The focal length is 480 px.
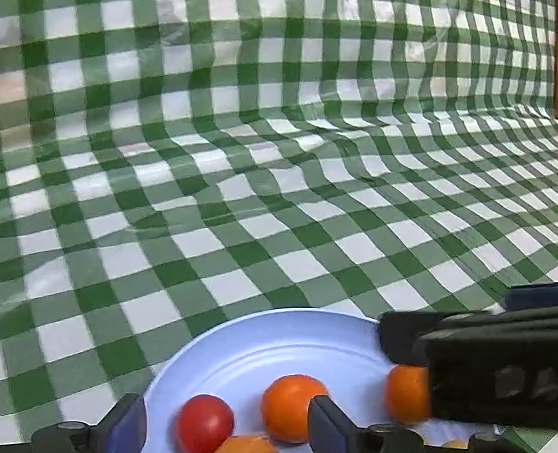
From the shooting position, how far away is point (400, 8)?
2.120 ft

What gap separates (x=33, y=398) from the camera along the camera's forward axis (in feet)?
0.807

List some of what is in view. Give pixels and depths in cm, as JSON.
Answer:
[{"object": "green-and-white checked cloth", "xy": [178, 116], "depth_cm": 54.7}, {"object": "red tomato", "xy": [204, 426], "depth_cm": 22.2}, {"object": "light blue plate", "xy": [242, 348], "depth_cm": 28.4}, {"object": "tangerine", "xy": [291, 406], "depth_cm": 23.6}]

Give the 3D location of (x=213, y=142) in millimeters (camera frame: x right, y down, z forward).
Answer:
(-71, -93, 525)

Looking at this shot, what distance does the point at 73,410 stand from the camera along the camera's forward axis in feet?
0.806

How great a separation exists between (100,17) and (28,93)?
0.111 metres

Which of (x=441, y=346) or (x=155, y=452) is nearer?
(x=441, y=346)

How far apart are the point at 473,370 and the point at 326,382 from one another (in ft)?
0.633

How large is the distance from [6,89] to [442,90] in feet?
2.079

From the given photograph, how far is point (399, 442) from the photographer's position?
0.092 m

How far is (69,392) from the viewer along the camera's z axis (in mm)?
255

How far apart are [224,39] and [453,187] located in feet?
1.041

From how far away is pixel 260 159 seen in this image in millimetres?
502

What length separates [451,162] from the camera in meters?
0.600

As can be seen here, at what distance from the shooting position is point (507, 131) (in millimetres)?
730

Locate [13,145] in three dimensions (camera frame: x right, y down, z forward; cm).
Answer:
(-27.3, -9.2, 44.3)

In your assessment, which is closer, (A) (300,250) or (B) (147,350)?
(B) (147,350)

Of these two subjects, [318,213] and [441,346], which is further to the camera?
[318,213]
